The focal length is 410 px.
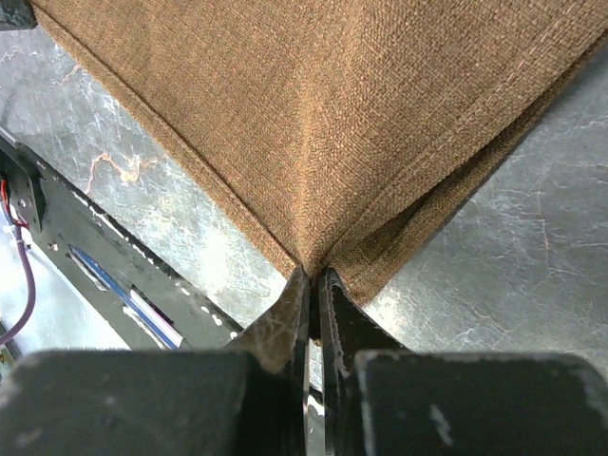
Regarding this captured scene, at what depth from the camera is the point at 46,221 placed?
41.7cm

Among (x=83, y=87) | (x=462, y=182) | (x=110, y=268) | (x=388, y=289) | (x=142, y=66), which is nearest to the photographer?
(x=462, y=182)

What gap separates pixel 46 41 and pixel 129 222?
5.66 inches

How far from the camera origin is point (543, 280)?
0.392ft

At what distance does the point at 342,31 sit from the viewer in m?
0.134

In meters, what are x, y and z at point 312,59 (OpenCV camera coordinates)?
(0.003, -0.060, 0.146)

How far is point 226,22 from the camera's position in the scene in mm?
167

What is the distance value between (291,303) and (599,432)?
0.265ft

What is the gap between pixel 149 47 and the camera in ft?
0.656

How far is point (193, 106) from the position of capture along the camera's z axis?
0.630ft

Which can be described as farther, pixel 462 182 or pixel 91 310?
pixel 91 310

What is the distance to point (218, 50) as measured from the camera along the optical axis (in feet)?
0.572

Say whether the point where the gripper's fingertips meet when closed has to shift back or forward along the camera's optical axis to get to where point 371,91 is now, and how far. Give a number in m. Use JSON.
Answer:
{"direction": "back", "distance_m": 0.025}

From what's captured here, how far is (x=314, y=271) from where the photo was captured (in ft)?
0.482

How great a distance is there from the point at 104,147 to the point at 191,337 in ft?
0.478

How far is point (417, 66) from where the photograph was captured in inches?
4.56

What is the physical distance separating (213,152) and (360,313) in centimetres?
12.0

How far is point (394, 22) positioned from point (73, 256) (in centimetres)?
36.9

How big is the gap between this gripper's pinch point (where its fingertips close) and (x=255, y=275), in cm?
7.4

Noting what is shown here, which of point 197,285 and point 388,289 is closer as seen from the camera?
point 388,289

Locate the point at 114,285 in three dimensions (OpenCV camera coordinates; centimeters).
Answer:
(-16.0, 4.9, 35.3)

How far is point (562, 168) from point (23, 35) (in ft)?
1.264

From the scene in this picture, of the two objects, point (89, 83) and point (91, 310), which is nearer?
point (89, 83)

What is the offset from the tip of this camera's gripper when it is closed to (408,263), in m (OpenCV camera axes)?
(0.034, -0.004, 0.001)

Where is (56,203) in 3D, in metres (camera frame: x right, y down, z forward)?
(-0.231, -0.023, 0.392)

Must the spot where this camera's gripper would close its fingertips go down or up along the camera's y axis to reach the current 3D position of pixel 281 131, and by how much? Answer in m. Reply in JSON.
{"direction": "up", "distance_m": 0.056}

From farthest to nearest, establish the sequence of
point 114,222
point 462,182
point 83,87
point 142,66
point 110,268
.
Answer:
point 110,268 > point 114,222 > point 83,87 > point 142,66 > point 462,182
